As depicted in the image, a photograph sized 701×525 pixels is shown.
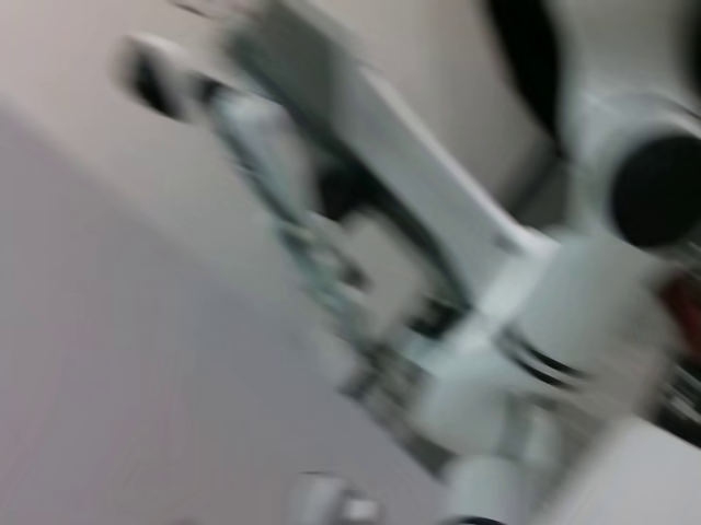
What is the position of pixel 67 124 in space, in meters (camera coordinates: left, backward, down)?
(0.899, -2.192, -0.462)

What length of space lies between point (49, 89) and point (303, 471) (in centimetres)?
193.7

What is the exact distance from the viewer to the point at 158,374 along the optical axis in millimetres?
582

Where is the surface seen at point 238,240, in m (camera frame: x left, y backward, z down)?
(0.381, -2.407, -0.093)

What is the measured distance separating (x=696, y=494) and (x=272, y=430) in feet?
1.219

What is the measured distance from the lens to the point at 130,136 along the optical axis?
225.6 centimetres

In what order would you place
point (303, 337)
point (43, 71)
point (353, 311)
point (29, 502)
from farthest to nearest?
point (303, 337)
point (43, 71)
point (353, 311)
point (29, 502)

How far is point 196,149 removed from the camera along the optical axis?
7.627 feet

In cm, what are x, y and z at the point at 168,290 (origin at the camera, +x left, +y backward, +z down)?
(15.2, -57.9, 2.1)

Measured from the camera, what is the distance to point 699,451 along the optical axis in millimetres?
599

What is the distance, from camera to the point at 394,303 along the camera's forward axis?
265.2 centimetres

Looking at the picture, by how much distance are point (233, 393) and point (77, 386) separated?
0.430 ft

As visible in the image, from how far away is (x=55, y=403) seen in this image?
1.831 ft

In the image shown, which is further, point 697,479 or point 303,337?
point 303,337

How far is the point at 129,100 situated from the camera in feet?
7.360

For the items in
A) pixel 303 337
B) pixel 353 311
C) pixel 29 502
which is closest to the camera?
pixel 29 502

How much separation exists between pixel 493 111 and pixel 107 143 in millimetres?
1652

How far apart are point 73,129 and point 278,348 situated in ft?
6.098

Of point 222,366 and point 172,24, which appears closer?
point 222,366

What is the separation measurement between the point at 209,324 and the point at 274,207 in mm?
1404

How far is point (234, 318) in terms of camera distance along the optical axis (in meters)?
0.601

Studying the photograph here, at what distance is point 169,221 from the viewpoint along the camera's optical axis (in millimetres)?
2326

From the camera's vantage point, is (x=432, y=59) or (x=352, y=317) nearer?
(x=352, y=317)
